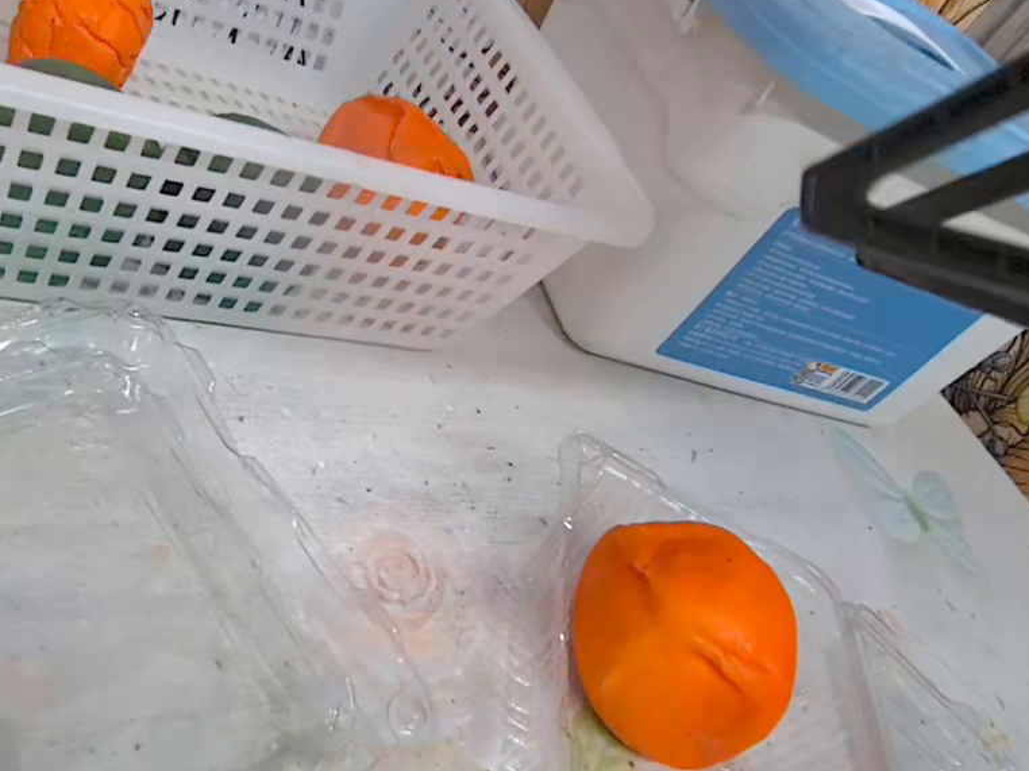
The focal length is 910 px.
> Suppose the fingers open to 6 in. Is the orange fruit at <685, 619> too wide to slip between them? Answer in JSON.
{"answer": false}
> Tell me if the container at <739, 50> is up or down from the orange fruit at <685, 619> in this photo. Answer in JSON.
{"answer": "up"}
